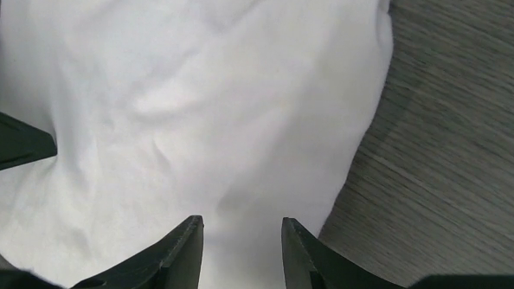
Along the gripper's pointing direction, would the white cloth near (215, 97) lie beyond a 120 millimetres advance? Return JSON.
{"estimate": false}
Does the ray from the fingers go within 40 millimetres of the white cloth? Return JSON.
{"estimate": true}
